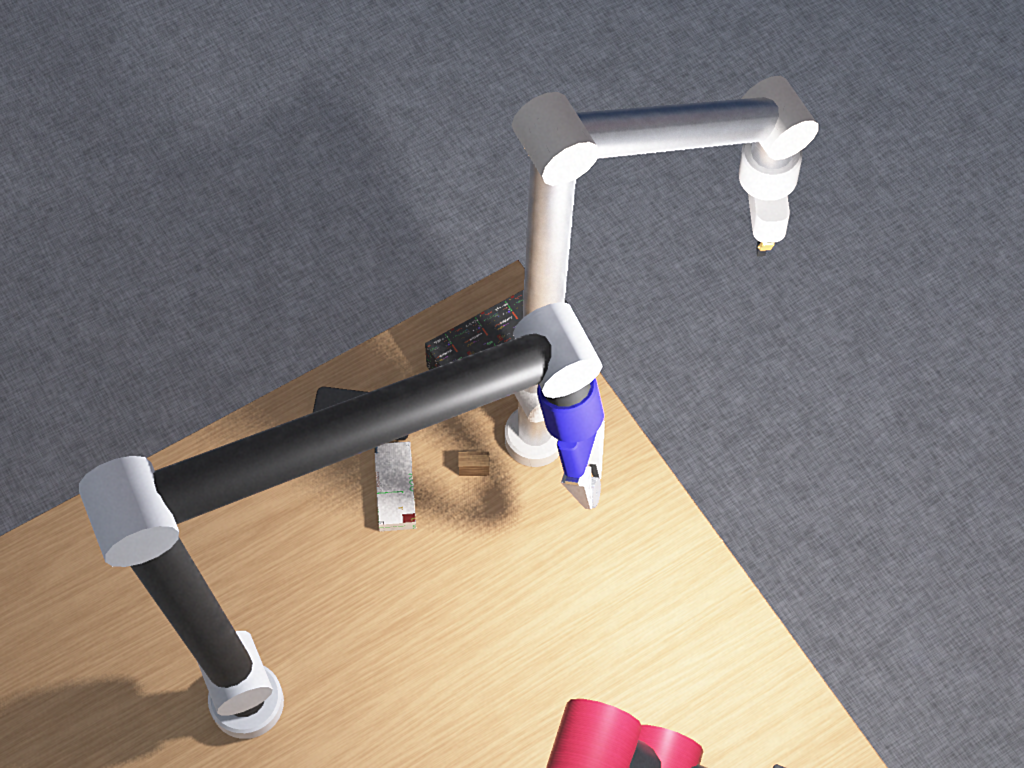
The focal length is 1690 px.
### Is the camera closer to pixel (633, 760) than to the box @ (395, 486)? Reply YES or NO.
YES

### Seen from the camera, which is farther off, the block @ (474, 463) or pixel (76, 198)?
pixel (76, 198)

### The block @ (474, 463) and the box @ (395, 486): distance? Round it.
0.1 m

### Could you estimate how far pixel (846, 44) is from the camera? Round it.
3.9 m

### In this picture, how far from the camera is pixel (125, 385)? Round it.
3.5 m

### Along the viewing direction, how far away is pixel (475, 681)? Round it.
2.3 m

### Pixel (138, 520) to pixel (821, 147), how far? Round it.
2.5 m

